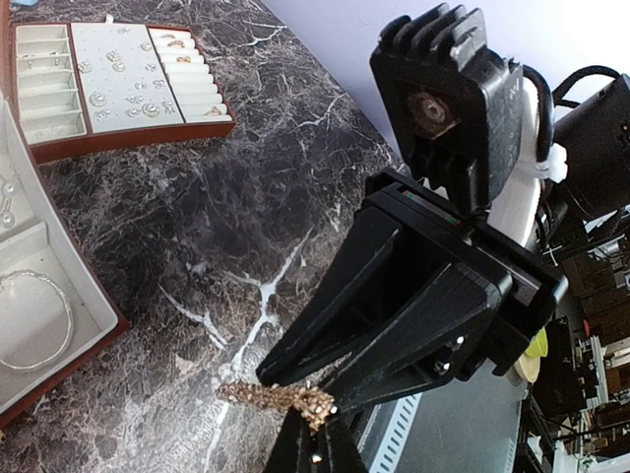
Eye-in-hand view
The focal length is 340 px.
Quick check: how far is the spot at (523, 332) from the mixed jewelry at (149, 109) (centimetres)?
30.8 cm

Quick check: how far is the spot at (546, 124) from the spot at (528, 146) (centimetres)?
1.0 cm

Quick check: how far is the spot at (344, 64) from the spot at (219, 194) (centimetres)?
46.7 cm

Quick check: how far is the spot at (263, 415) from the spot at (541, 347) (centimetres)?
70.7 cm

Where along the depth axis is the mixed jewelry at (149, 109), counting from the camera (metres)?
0.262 m

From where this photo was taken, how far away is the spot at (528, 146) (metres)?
0.085 m

